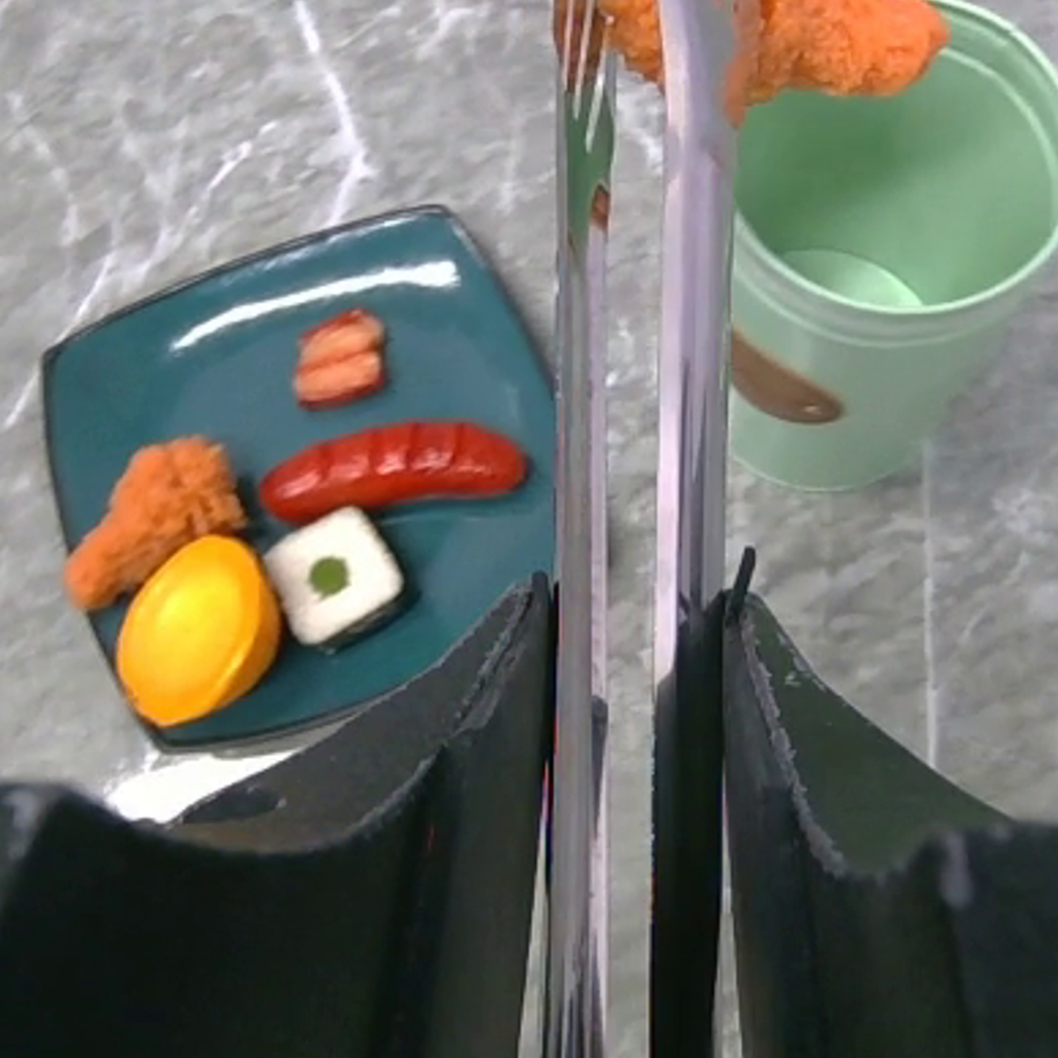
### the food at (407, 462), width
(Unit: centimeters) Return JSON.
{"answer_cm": 2.9}

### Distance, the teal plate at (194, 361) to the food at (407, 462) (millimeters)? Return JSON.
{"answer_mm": 105}

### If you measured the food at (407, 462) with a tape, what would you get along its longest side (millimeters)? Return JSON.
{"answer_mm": 94}

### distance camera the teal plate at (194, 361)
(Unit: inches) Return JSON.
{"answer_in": 16.3}

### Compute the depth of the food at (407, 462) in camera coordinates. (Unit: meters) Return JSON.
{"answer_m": 0.383}

